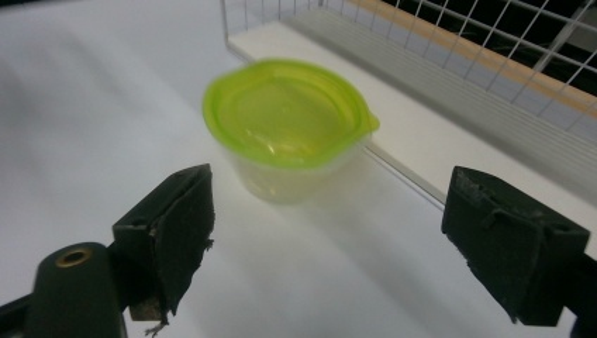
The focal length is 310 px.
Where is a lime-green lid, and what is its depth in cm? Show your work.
Position in the image: (286, 116)
Edge pixels: (206, 93), (366, 133)
Size in pixels = √((366 − 206)² + (133 − 93)²) = 165 px
Real size ≈ 10.4 cm
Distance from the camera = focal length × real size / size in pixels = 310 × 10.4 / 165 = 19.5 cm
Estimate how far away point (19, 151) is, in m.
0.233
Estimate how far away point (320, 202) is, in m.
0.226
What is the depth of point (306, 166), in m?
0.165
